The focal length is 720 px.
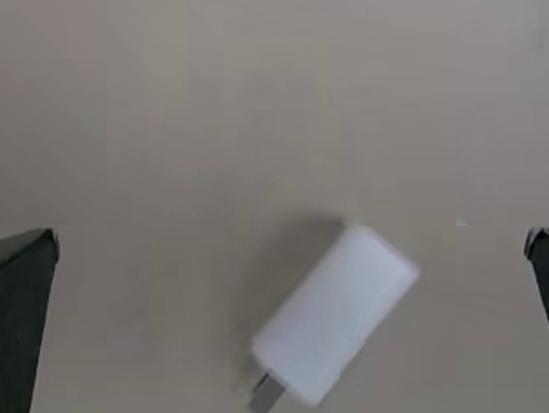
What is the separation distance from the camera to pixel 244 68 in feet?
0.69

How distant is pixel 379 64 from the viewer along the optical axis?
0.21 m

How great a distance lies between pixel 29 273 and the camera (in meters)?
0.09

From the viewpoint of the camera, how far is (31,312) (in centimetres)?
9.0

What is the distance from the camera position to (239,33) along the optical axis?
212mm

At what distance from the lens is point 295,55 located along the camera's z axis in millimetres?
210

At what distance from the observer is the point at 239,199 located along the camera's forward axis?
0.21 meters

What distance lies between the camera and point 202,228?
212mm
